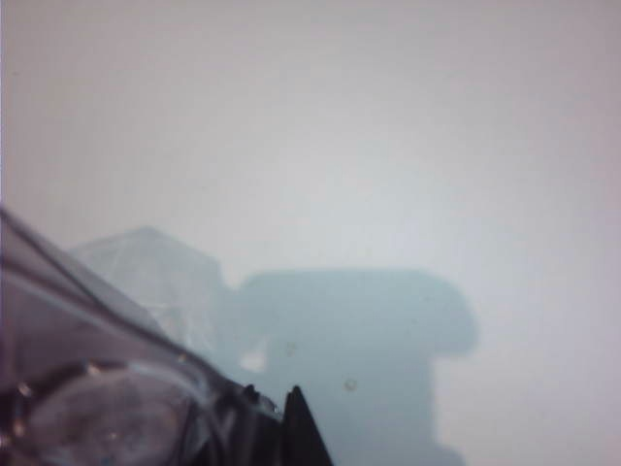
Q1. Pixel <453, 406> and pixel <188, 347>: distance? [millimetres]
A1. 86

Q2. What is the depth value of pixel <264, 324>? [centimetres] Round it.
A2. 15

